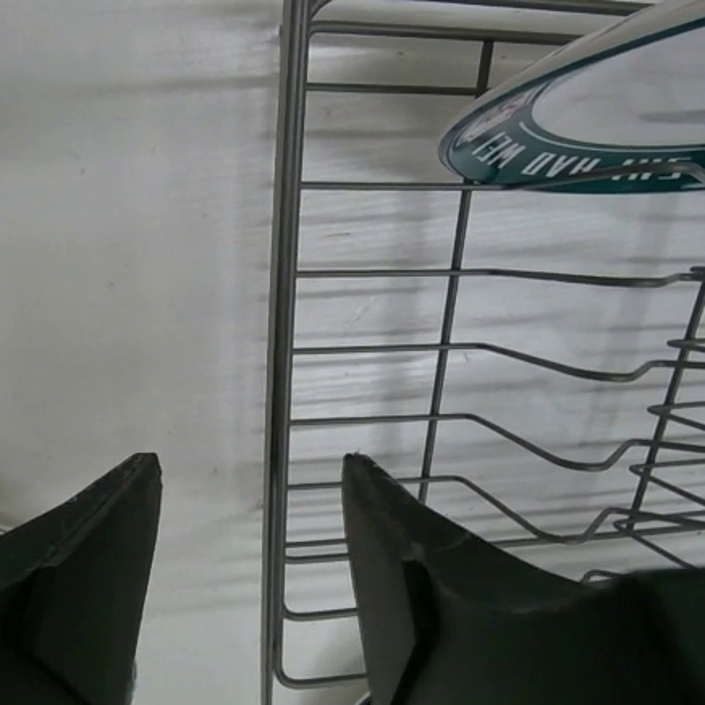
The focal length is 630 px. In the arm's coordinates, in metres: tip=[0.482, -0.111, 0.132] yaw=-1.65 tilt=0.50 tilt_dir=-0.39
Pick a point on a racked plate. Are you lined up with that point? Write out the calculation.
Racked plate: at (621, 97)
Where the gripper would land: (209, 326)
Offset right in the image ≈ 0.149 m
Offset up in the image ≈ 0.081 m
Image right, in the arm's axes = (cos(yaw), sin(yaw)) = (cos(-1.65), sin(-1.65)) = (-0.079, -0.997)
Image up, in the arm's axes = (-sin(yaw), cos(yaw)) = (0.997, -0.079)
Move = offset right × image right + offset up × image up = 0.149 × (-0.079, -0.997) + 0.081 × (0.997, -0.079) = (0.069, -0.155) m
New position = tip + move = (0.482, -0.111) + (0.069, -0.155) = (0.551, -0.266) m
Distance to move = √(0.069² + (-0.155)²) = 0.170 m
Lined up (within 0.02 m)? 0.170 ≥ 0.02, so no
